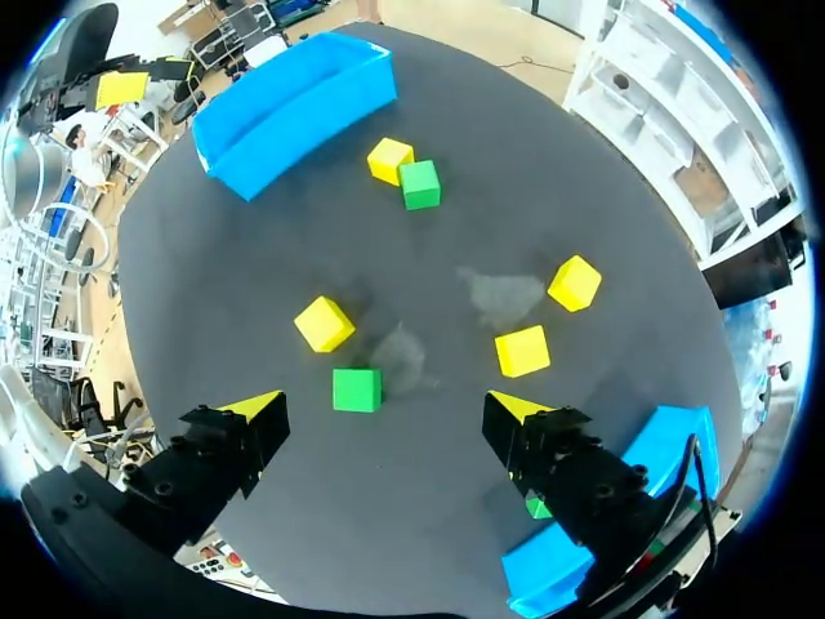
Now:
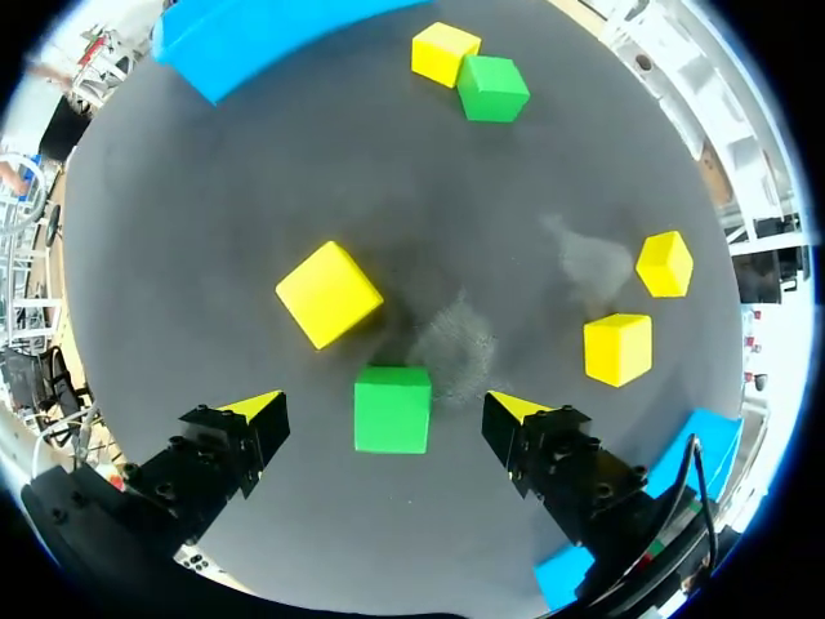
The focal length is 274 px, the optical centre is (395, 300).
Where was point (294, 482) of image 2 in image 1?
[299, 455]
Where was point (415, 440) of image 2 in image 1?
[365, 405]
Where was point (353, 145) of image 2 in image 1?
[336, 234]
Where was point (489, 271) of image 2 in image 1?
[418, 308]
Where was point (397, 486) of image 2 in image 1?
[368, 456]
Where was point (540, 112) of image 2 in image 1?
[462, 188]
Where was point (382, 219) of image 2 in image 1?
[353, 281]
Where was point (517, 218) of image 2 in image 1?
[437, 272]
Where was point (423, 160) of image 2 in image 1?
[377, 241]
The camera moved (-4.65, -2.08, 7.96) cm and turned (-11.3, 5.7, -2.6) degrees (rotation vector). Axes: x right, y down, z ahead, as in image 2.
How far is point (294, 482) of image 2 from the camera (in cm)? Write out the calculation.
Same point in image 1: (299, 455)
Lens distortion: too large to triangulate
Depth ≈ 12.8 cm
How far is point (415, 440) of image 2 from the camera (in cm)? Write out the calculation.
Same point in image 1: (365, 405)
Lens distortion: too large to triangulate
Depth ≈ 9.5 cm
